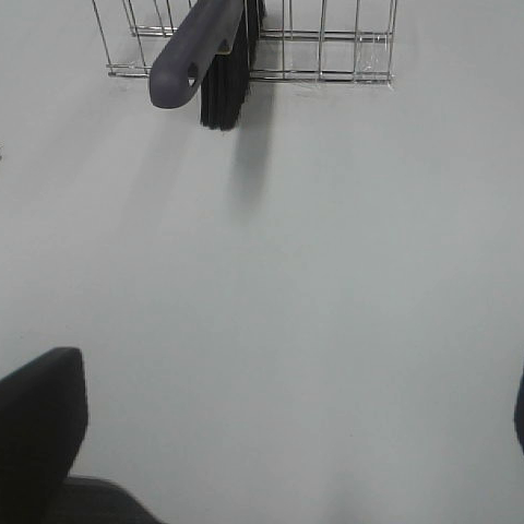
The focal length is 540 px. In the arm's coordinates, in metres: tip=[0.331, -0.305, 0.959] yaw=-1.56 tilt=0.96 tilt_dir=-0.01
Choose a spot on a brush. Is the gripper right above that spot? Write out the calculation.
Brush: pixel (209, 56)
Where the gripper would land: below the image
Gap right in the image: about -0.055 m
Gap up in the image: about 0.283 m
Image right, in the arm's axes = (cos(yaw), sin(yaw)) = (cos(-1.56), sin(-1.56)) = (0.011, -1.000)
Image up, in the arm's axes = (-sin(yaw), cos(yaw)) = (1.000, 0.011)
Move = gap right * image right + gap up * image up = -0.055 * (0.011, -1.000) + 0.283 * (1.000, 0.011) = (0.282, 0.058) m
New position = tip + move = (0.331, -0.305) + (0.282, 0.058) = (0.613, -0.247) m
Length of the move = sqrt(0.282^2 + 0.058^2) = 0.288 m
Lined up (within 0.02 m)? 0.288 >= 0.02, so no
